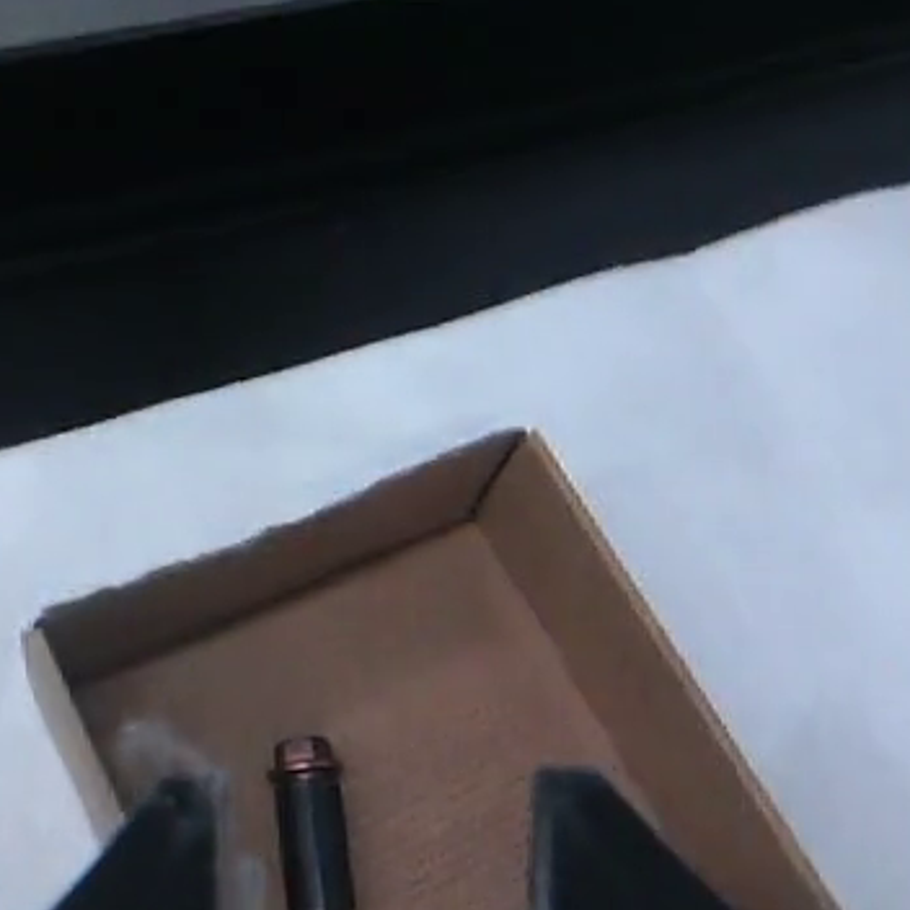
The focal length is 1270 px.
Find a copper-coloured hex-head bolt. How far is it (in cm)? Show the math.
Position in the image: (303, 771)
Edge pixels: (285, 891), (352, 883)
Size in pixels = √((352 − 285)² + (891 − 883)²) = 67 px
Physical size ≈ 1.8 cm
Distance = focal length × physical size ÷ size in pixels = 1270 × 1.8 ÷ 67 = 34.1 cm
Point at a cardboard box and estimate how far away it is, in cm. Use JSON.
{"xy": [448, 621], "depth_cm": 38.5}
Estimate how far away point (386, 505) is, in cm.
35.9
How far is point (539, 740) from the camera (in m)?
0.373
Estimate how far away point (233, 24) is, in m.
0.424
